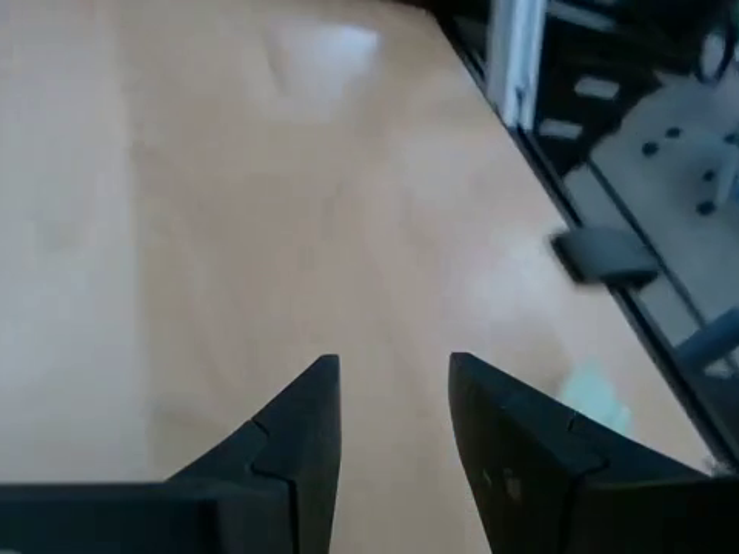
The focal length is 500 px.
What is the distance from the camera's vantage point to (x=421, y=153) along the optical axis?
0.737 ft

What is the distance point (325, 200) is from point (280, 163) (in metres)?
0.022

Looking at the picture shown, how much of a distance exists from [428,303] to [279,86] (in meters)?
0.116

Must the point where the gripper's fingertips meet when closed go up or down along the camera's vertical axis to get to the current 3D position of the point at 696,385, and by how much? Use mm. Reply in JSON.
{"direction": "down", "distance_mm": 23}

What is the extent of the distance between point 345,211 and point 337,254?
2.2 centimetres

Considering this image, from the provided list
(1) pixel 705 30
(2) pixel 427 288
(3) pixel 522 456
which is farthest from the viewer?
(1) pixel 705 30

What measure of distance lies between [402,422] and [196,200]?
94 mm

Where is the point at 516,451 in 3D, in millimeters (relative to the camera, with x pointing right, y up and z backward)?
(22, -26, -75)

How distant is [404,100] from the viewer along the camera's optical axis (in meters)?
0.247

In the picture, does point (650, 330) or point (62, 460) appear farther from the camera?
point (650, 330)

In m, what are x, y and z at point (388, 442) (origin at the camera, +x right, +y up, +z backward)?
(0.005, -0.045, -0.134)

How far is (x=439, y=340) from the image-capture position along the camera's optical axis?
16.3 centimetres

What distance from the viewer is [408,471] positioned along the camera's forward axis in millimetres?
132

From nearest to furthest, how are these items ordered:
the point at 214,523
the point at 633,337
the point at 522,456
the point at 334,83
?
the point at 214,523
the point at 522,456
the point at 633,337
the point at 334,83

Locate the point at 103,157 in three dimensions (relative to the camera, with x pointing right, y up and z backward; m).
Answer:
(-0.084, 0.038, -0.153)

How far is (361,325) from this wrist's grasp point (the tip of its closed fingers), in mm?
46

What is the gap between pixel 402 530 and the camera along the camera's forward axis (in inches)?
4.79

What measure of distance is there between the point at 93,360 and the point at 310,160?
10.9 cm

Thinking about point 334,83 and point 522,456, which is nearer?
point 522,456

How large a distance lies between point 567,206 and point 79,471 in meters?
0.228

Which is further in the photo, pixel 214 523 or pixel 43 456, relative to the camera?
pixel 43 456

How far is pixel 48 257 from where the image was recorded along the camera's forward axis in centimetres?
12.7

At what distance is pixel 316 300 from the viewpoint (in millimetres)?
153

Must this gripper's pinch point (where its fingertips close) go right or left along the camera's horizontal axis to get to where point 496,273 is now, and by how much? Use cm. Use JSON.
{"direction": "right", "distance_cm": 4.4}

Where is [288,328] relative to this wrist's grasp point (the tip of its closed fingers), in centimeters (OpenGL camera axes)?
(-2.8, 0.6, -3.3)

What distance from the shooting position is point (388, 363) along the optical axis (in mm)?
149

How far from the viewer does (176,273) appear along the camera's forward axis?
139mm
